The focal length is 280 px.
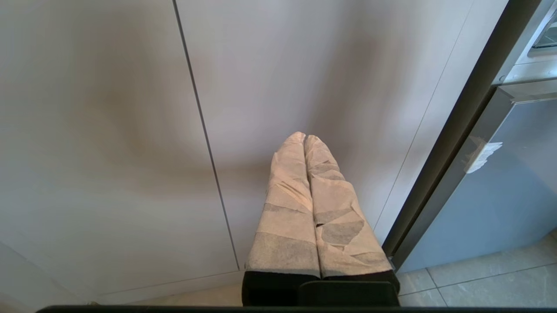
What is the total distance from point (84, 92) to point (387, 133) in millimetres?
538

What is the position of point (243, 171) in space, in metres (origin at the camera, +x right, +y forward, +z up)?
(-0.065, 0.580, -0.024)

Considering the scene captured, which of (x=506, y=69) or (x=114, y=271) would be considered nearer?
(x=506, y=69)

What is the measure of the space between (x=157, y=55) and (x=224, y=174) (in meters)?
0.262

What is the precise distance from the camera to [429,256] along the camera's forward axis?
37.40 inches

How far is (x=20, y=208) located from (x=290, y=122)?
1.693ft

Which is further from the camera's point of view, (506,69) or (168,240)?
(168,240)

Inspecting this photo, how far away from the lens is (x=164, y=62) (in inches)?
15.37

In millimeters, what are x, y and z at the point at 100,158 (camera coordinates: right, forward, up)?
(-295, 480, 2)

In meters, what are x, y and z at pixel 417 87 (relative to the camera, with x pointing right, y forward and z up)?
(0.262, 0.518, 0.133)

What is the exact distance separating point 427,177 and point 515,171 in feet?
0.610

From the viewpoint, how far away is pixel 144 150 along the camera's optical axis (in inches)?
19.28

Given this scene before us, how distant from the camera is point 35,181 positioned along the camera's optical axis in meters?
0.487

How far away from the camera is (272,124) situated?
51.0 centimetres

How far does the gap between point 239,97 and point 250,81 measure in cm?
3.4

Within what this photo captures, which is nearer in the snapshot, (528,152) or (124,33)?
(124,33)

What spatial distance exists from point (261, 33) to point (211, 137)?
0.196 metres

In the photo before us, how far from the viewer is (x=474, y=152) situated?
0.583 meters

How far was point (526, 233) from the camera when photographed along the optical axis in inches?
38.75

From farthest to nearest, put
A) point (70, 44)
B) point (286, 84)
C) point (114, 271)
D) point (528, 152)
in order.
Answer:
point (114, 271), point (528, 152), point (286, 84), point (70, 44)

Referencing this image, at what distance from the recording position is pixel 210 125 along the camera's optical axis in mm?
483

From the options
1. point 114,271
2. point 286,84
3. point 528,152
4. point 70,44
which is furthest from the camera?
point 114,271

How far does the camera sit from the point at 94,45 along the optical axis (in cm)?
35.8
